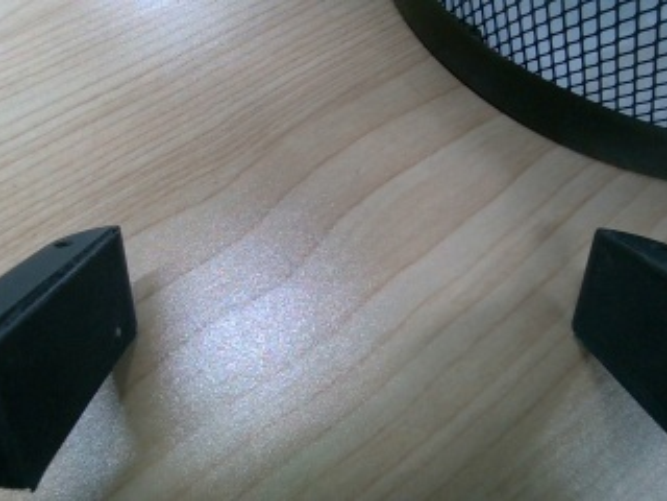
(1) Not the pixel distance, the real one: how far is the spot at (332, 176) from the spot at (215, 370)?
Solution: ~2 in
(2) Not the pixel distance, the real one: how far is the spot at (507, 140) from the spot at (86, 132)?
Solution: ~4 in
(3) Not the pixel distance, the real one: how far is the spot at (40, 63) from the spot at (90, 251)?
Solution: ~3 in
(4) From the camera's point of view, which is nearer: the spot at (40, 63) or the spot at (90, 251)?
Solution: The spot at (90, 251)
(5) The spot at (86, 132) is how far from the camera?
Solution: ~4 in
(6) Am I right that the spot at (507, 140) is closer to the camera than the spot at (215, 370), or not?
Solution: No
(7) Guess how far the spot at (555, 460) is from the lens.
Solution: ~3 in
